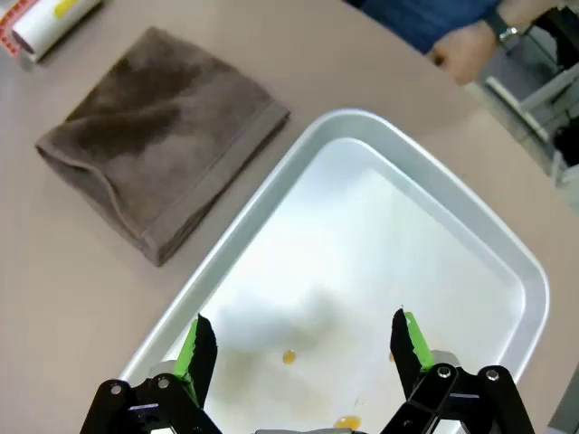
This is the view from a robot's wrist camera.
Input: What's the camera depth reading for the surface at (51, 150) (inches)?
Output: 8.4
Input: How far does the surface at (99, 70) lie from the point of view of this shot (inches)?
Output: 10.2
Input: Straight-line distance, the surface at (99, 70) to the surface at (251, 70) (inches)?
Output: 5.9
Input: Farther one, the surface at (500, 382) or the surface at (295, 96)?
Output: surface at (295, 96)
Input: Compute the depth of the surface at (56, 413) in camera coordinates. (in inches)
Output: 8.0
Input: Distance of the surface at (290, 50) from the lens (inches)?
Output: 11.3
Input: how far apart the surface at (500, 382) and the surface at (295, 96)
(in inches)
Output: 10.4
